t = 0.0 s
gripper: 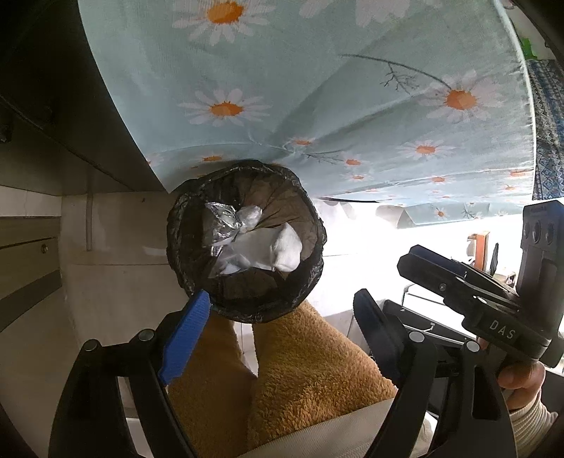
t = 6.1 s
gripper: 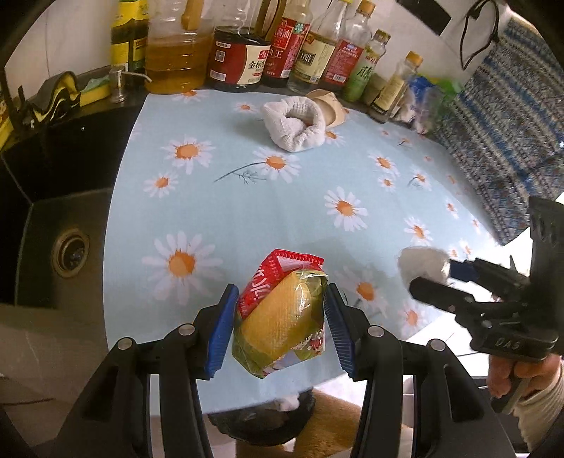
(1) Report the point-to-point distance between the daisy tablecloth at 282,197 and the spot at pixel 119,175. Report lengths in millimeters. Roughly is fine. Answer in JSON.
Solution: {"value_mm": 184}
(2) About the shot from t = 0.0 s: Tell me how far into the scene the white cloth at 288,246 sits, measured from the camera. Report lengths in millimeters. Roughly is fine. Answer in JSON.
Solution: {"value_mm": 369}
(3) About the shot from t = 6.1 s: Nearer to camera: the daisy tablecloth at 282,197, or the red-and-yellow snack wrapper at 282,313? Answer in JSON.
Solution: {"value": "red-and-yellow snack wrapper"}
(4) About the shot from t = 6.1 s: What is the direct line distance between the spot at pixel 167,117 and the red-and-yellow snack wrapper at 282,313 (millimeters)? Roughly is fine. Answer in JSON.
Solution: {"value_mm": 293}
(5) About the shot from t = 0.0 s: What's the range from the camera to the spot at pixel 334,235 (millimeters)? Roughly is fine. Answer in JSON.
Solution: {"value_mm": 1068}
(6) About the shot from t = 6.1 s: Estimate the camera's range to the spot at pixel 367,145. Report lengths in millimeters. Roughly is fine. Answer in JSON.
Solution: {"value_mm": 347}
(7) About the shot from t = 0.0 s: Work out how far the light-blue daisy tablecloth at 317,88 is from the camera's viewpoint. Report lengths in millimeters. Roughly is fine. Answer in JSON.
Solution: {"value_mm": 106}
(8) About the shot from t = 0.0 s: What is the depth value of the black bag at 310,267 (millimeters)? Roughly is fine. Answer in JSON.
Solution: {"value_mm": 376}
